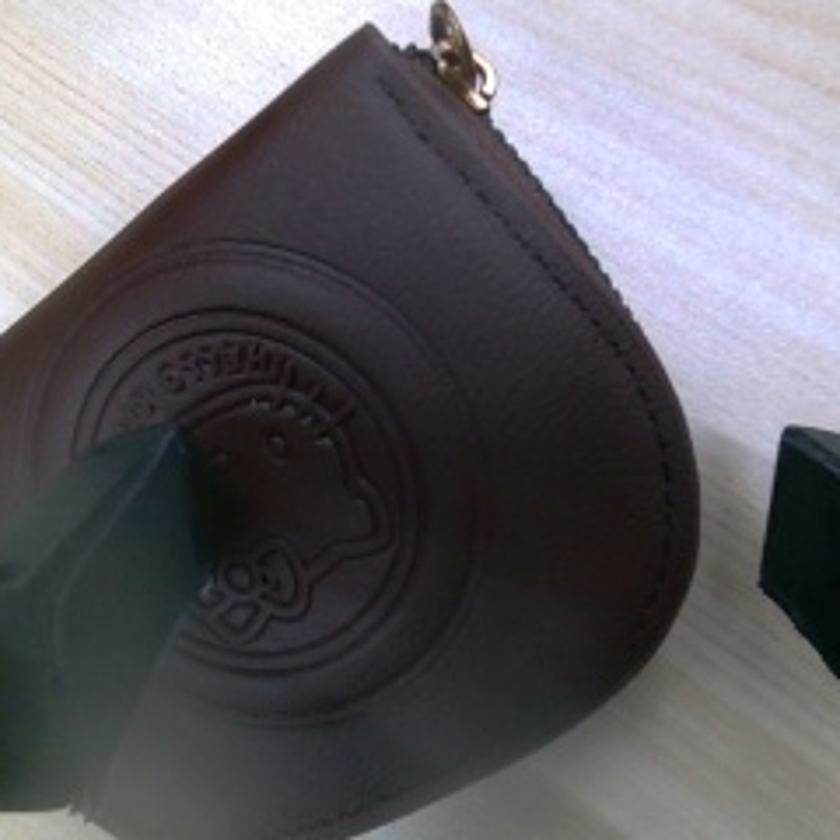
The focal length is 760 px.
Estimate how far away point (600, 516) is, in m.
0.09
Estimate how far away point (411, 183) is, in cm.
8.5
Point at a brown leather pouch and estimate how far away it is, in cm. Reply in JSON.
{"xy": [348, 306], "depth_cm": 8.9}
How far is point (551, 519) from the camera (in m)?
0.09
